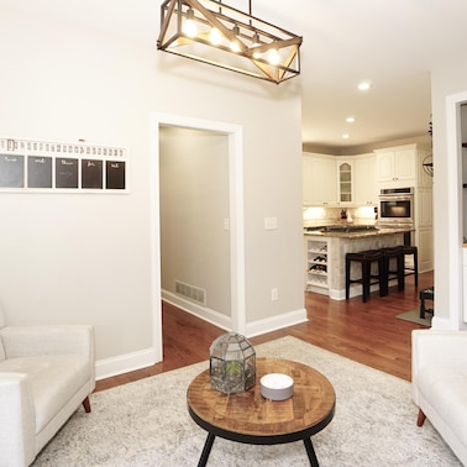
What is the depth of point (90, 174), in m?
2.854
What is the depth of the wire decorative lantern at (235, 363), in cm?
181.4
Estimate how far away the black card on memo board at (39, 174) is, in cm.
265.2
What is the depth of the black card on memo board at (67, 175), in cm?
275.7
